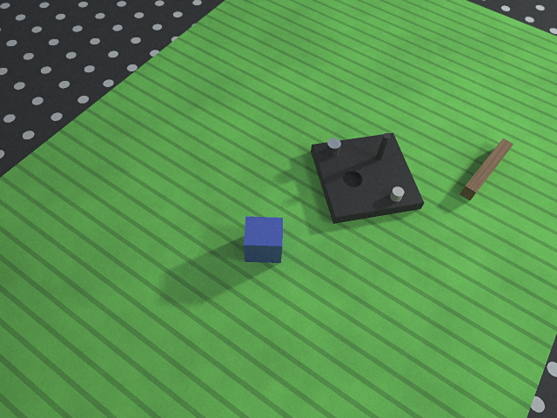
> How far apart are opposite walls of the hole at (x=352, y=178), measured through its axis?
1.7 centimeters
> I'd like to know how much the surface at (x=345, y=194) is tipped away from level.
0 degrees
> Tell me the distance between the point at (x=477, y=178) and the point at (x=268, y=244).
19.8 centimeters
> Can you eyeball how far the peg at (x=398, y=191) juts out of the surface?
0.8 centimeters
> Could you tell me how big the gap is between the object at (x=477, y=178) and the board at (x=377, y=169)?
4.0 centimeters
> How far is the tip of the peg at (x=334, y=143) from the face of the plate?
1.2 centimeters
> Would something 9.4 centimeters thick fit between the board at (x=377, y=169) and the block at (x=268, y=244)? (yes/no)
No
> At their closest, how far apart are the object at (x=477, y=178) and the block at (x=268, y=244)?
16.5 centimeters
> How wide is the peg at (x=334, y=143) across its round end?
1.2 centimeters
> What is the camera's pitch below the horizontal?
58 degrees
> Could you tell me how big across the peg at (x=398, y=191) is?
1.0 centimeters
